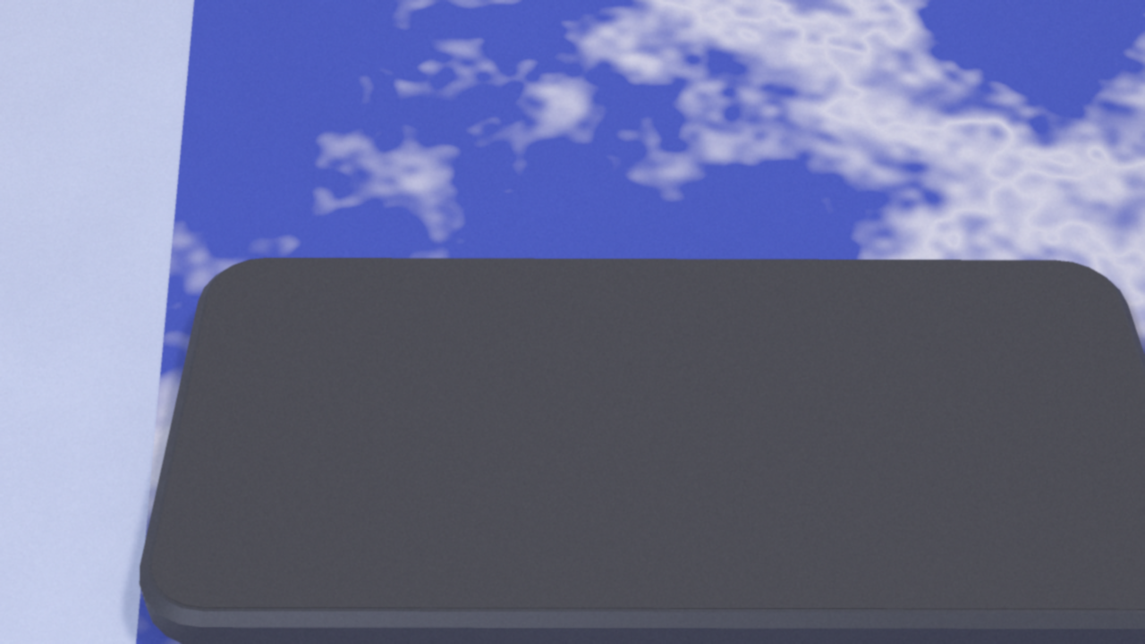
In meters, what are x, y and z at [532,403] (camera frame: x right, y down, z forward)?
(-0.006, 0.012, 0.246)

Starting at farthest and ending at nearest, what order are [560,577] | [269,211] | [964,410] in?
[269,211] → [964,410] → [560,577]

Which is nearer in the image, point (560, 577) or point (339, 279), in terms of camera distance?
point (560, 577)

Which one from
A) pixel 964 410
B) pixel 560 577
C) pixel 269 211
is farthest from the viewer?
pixel 269 211

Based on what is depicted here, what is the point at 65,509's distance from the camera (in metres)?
0.242

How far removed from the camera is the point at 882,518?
0.231m

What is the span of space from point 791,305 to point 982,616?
0.061m

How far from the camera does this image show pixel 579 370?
251mm

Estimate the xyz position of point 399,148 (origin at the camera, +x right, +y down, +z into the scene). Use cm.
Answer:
(-3.1, -3.1, 30.0)

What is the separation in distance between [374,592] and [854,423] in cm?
7.4

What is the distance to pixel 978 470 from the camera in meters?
0.238

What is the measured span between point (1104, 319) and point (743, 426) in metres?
0.062

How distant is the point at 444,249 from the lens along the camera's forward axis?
28.1 cm

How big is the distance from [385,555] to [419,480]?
1.4cm

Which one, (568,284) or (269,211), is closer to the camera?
(568,284)

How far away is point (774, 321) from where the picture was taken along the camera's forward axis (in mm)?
258

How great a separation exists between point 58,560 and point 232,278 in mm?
53

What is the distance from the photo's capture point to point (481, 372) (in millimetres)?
250

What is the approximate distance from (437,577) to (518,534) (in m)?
0.013

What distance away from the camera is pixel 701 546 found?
0.228 m

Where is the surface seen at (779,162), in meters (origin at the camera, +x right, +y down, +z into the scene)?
(0.037, -0.029, 0.298)

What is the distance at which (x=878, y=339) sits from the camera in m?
0.256

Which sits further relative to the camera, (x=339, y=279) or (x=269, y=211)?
(x=269, y=211)
